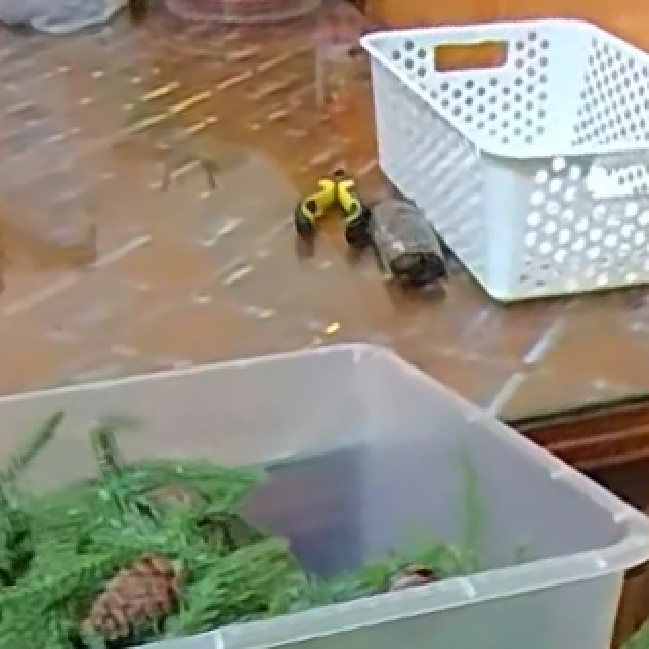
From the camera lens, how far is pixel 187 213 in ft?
3.222

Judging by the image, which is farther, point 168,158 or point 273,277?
point 168,158

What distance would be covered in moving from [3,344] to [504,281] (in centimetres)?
34.2

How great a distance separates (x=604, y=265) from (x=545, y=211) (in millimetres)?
69

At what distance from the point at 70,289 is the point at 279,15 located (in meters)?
0.942

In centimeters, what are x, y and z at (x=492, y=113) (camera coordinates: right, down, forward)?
(15.4, -19.4, 105.6)

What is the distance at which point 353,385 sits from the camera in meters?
0.636

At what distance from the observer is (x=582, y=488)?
406 mm

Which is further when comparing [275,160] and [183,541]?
[275,160]

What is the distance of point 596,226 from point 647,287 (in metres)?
0.080

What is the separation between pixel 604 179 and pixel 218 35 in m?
0.959

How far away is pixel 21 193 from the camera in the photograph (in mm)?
1061

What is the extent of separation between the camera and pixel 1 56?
147.3cm

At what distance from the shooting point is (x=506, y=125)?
3.486 ft

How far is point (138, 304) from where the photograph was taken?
32.02 inches

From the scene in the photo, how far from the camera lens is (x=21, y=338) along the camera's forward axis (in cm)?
76.3

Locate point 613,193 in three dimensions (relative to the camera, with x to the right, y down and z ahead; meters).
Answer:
(0.190, -0.086, 0.755)

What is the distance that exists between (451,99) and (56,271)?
1.299ft

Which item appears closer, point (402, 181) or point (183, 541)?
point (183, 541)

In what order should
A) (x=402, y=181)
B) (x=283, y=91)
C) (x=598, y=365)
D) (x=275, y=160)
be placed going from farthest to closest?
(x=283, y=91) > (x=275, y=160) > (x=402, y=181) > (x=598, y=365)

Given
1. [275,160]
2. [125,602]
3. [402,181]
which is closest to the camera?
[125,602]

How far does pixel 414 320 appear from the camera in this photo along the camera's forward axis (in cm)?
79.6

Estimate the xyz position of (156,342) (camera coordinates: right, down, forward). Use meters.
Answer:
(-0.112, 0.012, 0.765)
